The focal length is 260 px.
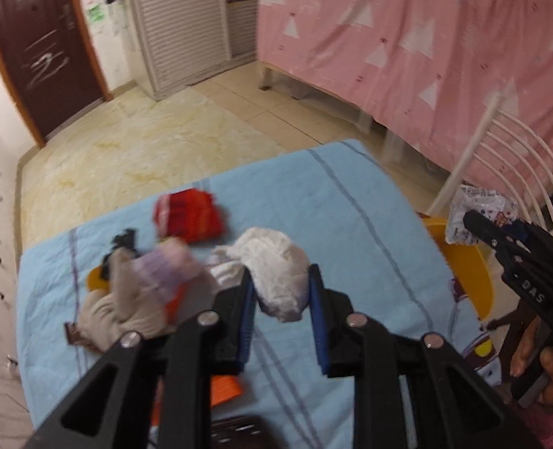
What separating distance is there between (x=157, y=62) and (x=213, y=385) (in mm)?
2105

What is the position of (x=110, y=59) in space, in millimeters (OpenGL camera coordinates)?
(-1540, 1483, -1609)

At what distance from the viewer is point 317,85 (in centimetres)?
139.5

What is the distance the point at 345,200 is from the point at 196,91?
6.503 ft

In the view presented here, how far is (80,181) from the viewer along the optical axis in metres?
1.335

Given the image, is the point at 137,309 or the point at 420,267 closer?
the point at 137,309

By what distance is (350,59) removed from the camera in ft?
3.772

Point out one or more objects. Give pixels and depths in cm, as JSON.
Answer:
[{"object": "light blue striped quilted cloth", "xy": [340, 198], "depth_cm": 31.0}]

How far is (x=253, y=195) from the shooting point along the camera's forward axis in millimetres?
312

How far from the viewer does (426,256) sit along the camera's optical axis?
0.266 m

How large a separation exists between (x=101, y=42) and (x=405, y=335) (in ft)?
8.744

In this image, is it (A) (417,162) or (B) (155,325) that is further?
(A) (417,162)

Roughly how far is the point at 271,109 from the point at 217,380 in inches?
68.42

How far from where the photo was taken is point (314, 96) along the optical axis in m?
1.669

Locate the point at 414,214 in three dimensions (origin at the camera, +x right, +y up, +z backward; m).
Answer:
(0.177, 0.011, -0.297)

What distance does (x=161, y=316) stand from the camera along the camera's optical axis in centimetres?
19.3

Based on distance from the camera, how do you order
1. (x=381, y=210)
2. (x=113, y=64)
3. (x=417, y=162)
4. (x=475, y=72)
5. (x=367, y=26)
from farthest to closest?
(x=113, y=64) > (x=417, y=162) > (x=367, y=26) > (x=475, y=72) > (x=381, y=210)

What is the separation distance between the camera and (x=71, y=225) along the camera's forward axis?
115.6 cm
